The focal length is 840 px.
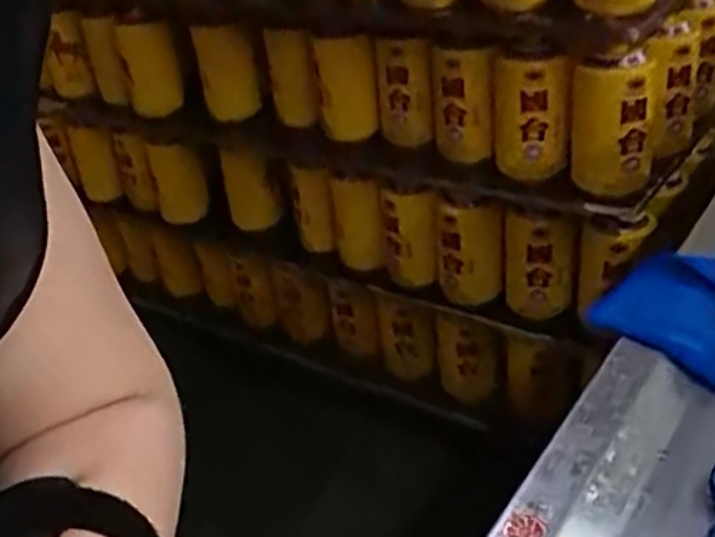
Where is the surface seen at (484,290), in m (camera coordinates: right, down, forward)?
(0.168, 0.029, 1.118)

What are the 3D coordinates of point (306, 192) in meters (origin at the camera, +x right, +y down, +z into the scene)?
(-0.075, -0.112, 1.235)

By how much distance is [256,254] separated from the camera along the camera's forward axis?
139.0 cm

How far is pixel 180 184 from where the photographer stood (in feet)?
4.68

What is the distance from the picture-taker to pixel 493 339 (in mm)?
1153

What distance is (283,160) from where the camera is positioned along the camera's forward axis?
1.24 metres

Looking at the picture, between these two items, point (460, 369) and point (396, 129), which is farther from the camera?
point (460, 369)

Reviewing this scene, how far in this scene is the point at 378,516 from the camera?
1.59 metres

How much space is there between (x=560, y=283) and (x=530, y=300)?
50 millimetres

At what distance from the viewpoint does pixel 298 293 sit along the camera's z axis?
137.7cm

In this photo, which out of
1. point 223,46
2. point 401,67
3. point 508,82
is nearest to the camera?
point 508,82

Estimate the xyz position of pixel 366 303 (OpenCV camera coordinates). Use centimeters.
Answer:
(1.3, 5.4, 129.2)

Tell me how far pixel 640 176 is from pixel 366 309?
483mm

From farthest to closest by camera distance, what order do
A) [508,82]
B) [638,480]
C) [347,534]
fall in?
[347,534]
[508,82]
[638,480]

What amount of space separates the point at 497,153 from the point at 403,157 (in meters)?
0.13

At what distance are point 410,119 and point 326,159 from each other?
0.491ft

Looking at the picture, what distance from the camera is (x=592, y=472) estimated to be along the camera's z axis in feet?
1.21

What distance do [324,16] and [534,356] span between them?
0.51 metres

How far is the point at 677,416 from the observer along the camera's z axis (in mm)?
396

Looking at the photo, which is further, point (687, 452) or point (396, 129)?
point (396, 129)

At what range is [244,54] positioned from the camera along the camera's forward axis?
1.22 meters

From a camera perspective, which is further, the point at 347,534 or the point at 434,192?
the point at 347,534

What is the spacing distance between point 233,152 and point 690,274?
0.94m
